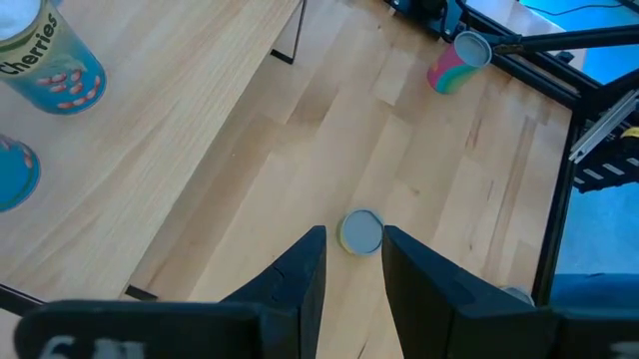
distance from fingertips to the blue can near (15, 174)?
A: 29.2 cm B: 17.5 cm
A
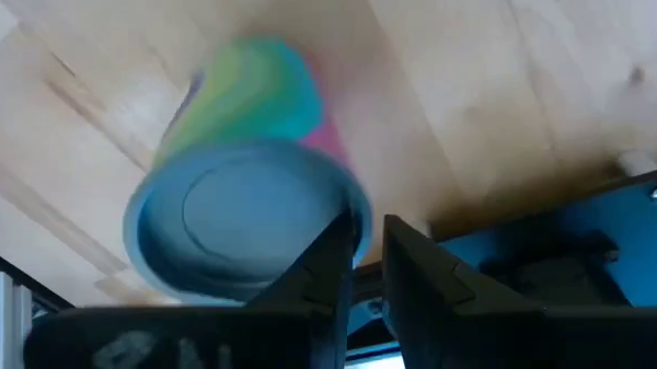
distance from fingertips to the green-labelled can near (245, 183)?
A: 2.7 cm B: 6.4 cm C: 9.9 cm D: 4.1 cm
D
